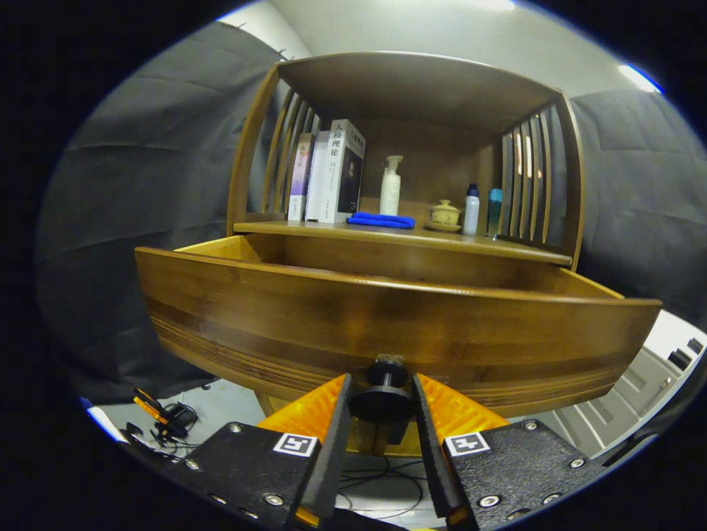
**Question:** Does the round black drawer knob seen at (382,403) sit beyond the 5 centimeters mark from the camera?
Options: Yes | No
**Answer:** Yes

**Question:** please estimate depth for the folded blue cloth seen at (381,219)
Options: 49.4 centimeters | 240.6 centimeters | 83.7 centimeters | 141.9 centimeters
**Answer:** 49.4 centimeters

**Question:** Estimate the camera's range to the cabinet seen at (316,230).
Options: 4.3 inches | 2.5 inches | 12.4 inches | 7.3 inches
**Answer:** 12.4 inches

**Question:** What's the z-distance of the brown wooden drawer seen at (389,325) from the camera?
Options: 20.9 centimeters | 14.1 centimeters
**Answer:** 14.1 centimeters

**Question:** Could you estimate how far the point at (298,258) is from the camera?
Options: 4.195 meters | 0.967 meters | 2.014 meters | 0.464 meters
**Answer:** 0.464 meters

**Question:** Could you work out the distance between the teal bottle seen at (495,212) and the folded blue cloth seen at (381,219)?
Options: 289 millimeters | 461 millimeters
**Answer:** 289 millimeters

